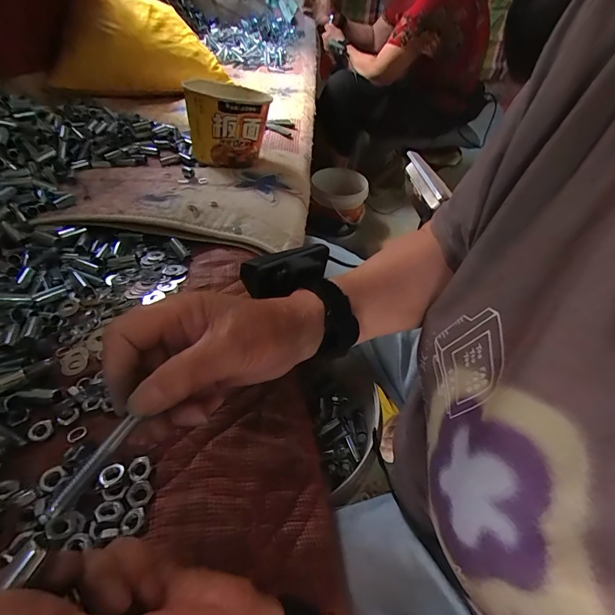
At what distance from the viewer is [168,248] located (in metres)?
0.449

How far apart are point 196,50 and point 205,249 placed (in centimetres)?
70.4

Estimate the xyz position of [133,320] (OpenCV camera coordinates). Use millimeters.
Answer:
(-94, 7, 195)

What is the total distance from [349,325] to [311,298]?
1.38 inches

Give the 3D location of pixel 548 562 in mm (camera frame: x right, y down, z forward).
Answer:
(110, 116, 164)

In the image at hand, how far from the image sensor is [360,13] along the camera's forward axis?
6.404 feet

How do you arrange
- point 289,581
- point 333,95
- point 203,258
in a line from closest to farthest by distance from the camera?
1. point 289,581
2. point 203,258
3. point 333,95

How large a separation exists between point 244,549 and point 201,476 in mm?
58

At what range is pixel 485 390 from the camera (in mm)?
215

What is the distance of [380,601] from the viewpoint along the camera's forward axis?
11.07 inches

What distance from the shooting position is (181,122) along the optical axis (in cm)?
77.0

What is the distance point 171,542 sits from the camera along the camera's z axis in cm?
22.6

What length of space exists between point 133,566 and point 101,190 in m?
0.519

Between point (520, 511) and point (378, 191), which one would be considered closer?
point (520, 511)

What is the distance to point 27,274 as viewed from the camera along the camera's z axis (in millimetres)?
397

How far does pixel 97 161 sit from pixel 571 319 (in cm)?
68.7

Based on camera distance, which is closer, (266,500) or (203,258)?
(266,500)

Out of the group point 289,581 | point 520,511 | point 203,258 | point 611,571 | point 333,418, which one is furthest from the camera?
point 333,418

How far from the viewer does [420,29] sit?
106.1 cm

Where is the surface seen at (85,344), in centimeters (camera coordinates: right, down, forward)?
(-21.1, 3.5, 34.2)

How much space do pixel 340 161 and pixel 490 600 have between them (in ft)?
4.438

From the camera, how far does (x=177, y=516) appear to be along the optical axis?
0.241m

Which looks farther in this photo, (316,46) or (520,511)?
(316,46)
